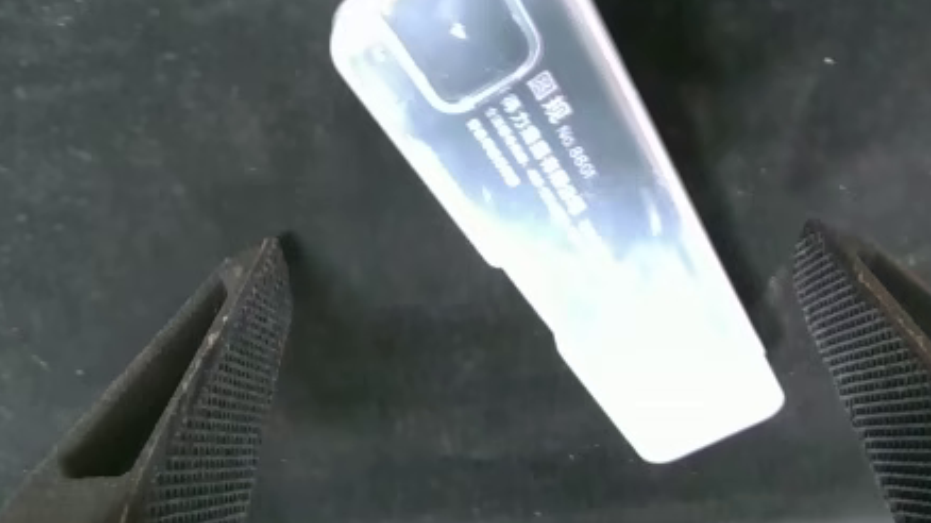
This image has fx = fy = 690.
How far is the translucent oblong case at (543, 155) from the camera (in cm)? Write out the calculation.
Physical span: about 3.5 cm
Endpoints: (443, 205), (643, 106)
Apparent span = sqrt((643 - 443)^2 + (205 - 106)^2) = 223 px
Depth = focal length * physical span / apparent span = 690 * 3.5 / 223 = 10.8 cm
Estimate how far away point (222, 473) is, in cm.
9.0
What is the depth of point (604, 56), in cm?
10.1
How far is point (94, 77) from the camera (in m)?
0.105
